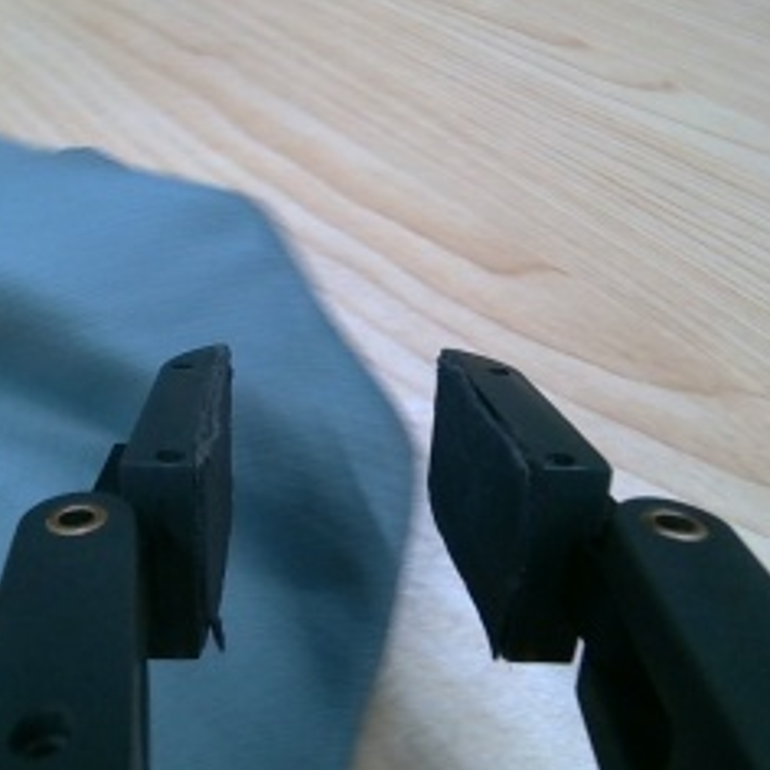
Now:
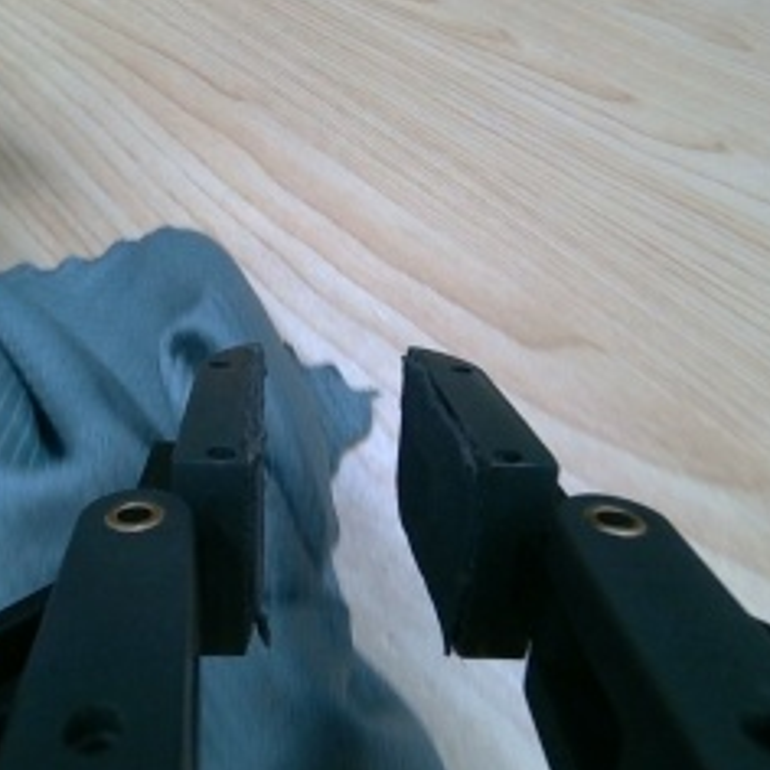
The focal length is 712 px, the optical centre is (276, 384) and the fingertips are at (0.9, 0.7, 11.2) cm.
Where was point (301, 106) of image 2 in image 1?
[264, 58]
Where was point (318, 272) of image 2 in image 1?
[286, 212]
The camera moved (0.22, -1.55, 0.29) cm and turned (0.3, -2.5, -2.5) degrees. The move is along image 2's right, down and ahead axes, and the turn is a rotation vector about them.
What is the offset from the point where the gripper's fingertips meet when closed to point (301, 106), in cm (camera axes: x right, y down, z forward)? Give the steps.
Match in image 1: (264, 58)
Lens distortion: small
With the camera's turn undone = (264, 58) rotated by (-0.3, 2.5, 2.5) degrees = (309, 63)
Disparity in y = 63 - 106 = -43 px
Pixels from centre = 63 - 384 = -321 px
Depth = (focal length · move down - pixels from centre · move ahead) / disparity = (712 · (-1.55) - (-321) · 0.29) / (-43) = (-1103.6 - (-93.09)) / (-43) = -1010.51 / (-43) = 23.5 cm
Right of the camera = (x - centre x) · depth / focal length = (301 - 276) · 23.5 / 712 = 0.8 cm
Down from the camera = (y - centre y) · depth / focal length = (106 - 384) · 23.5 / 712 = -9.2 cm
From the fingertips = (right, down, depth) - fingertips = (0.8, -9.2, 23.5) - (0.9, 0.7, 11.2) = (-0.1, -9.9, 12.3) cm
Would the fingertips close on that exact spot? no
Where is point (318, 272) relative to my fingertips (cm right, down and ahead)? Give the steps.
Match in image 1: (286, 212)
Lens distortion: small
With the camera's turn undone = (286, 212) rotated by (-0.3, 2.5, 2.5) degrees = (324, 217)
Disparity in y = 217 - 272 = -55 px
Pixels from centre = 217 - 384 = -167 px
Depth = (focal length · move down - pixels from centre · move ahead) / disparity = (712 · (-1.55) - (-167) · 0.29) / (-55) = (-1103.6 - (-48.43)) / (-55) = -1055.17 / (-55) = 19.2 cm
Right of the camera = (x - centre x) · depth / focal length = (318 - 276) · 19.2 / 712 = 1.1 cm
Down from the camera = (y - centre y) · depth / focal length = (272 - 384) · 19.2 / 712 = -3.0 cm
From the fingertips = (right, down, depth) - fingertips = (1.1, -3.0, 19.2) - (0.9, 0.7, 11.2) = (0.2, -3.7, 8.0) cm
Would the fingertips close on that exact spot? no
